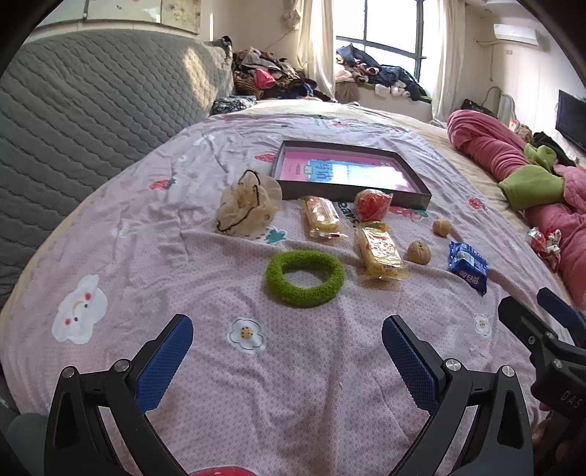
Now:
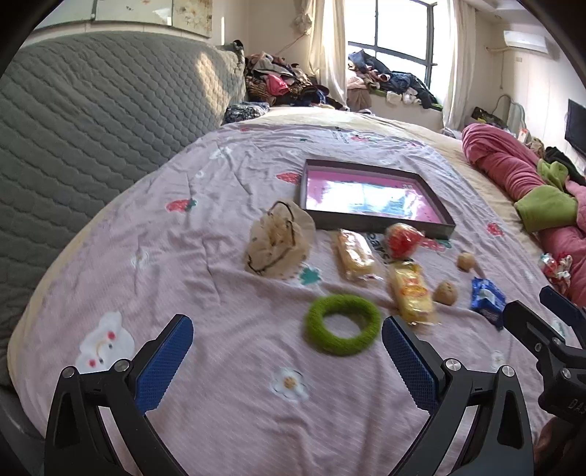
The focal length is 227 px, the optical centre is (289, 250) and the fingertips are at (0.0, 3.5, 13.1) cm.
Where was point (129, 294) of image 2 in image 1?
[107, 259]
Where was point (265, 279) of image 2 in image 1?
[230, 238]
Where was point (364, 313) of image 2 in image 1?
[327, 267]
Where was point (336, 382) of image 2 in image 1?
[295, 333]
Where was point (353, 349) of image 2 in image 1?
[313, 300]
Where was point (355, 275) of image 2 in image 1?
[318, 233]
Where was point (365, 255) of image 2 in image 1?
[331, 216]
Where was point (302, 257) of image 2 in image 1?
[266, 217]
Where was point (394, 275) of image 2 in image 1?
[361, 235]
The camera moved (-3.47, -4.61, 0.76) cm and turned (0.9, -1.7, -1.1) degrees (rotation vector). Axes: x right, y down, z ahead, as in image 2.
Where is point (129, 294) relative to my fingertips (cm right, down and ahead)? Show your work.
Match in image 1: (107, 259)
Lens distortion: too large to triangulate
Estimated depth: about 23.9 cm
Right of the camera: about -21.0 cm
Down from the camera: about 5.8 cm
Offset = (right, down, depth) - fingertips = (-21.0, 5.8, 23.9) - (0.0, 3.5, 13.1) = (-21.0, 2.3, 10.8) cm
Would the fingertips close on that exact spot? no
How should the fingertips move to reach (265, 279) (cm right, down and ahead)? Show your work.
Match in image 1: (230, 238)
Lens distortion: small
Corrected for the turn = (230, 238) rotated by (-0.9, 1.7, 1.1) degrees = (237, 241)
Shift in y = 241 - 279 = -38 px
Pixels from centre = 241 - 250 = -9 px
Depth = (focal length * move down - pixels from centre * move ahead) / shift = (227 * (-4.61) - (-9) * 0.76) / (-38) = (-1046.47 - (-6.84)) / (-38) = -1039.63 / (-38) = 27.4 cm
Right of the camera = (x - centre x) * depth / focal length = (265 - 289) * 27.4 / 227 = -2.9 cm
Down from the camera = (y - centre y) * depth / focal length = (279 - 250) * 27.4 / 227 = 3.5 cm
Offset = (right, down, depth) - fingertips = (-2.9, 3.5, 27.4) - (0.0, 3.5, 13.1) = (-2.9, 0.0, 14.3) cm
Would the fingertips close on that exact spot? no
